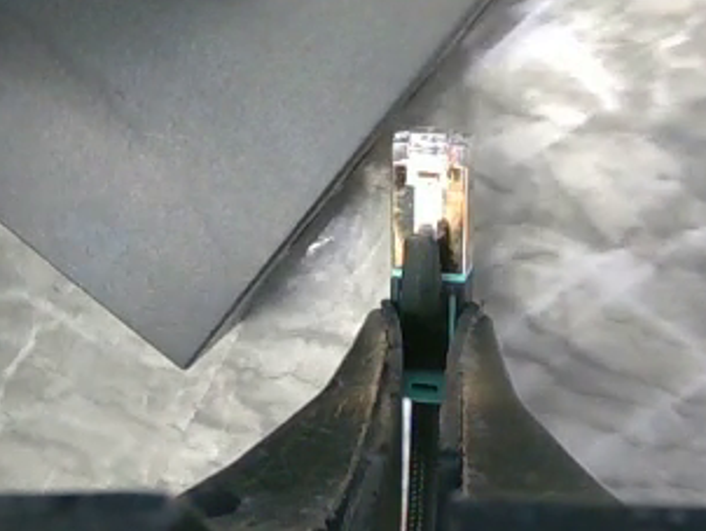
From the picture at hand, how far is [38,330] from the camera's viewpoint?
0.184 m

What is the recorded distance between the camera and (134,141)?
5.66 inches

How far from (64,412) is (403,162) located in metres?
0.091

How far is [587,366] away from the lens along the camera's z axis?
0.535 feet

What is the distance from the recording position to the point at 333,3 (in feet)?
0.433

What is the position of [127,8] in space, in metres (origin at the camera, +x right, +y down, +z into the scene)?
(-0.033, -0.038, 0.138)

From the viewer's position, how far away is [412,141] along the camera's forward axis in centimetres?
13.9

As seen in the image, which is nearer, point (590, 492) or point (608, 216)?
point (590, 492)

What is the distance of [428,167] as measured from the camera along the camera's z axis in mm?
138

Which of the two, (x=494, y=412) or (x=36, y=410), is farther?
(x=36, y=410)

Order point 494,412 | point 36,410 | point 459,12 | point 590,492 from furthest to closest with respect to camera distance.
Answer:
point 36,410
point 459,12
point 494,412
point 590,492

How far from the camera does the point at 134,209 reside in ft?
0.484

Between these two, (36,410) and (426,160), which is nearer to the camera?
(426,160)

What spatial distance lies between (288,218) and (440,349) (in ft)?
0.107

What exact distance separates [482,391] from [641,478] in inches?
2.97

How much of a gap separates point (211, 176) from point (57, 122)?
0.025m

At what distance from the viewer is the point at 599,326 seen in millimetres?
161

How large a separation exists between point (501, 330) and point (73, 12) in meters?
0.087

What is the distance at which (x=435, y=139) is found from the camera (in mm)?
138

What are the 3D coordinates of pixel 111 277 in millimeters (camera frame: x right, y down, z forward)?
(-38, 2, 152)

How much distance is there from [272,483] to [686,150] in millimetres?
100

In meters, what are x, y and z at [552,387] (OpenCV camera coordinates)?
(0.036, 0.022, 0.165)

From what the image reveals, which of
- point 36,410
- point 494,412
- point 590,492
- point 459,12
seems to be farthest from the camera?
point 36,410
